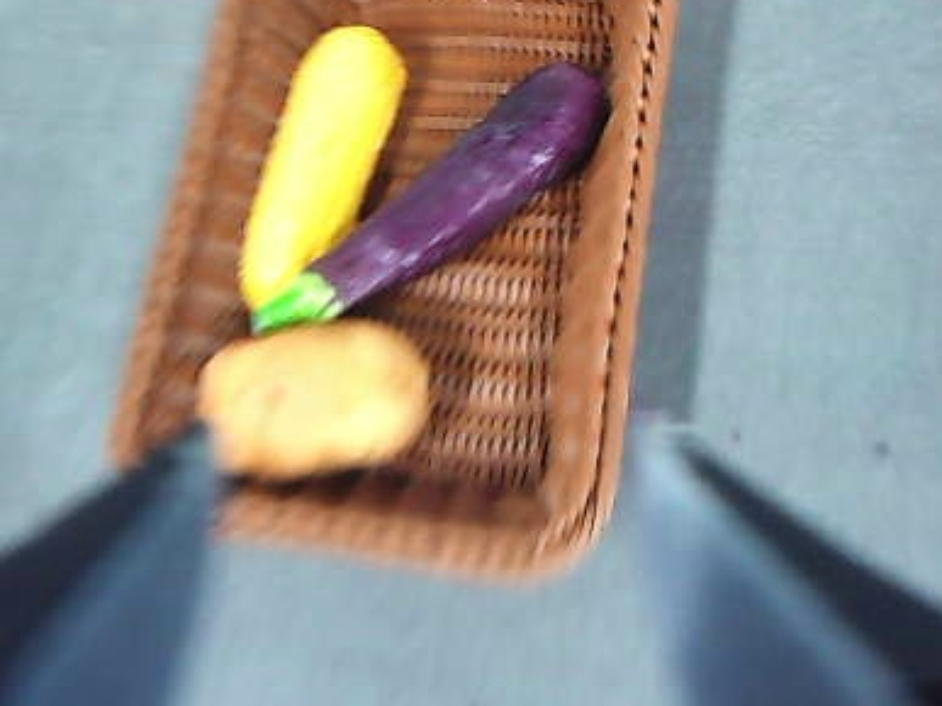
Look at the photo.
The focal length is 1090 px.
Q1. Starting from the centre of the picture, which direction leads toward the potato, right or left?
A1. left

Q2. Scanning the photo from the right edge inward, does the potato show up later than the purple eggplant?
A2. yes

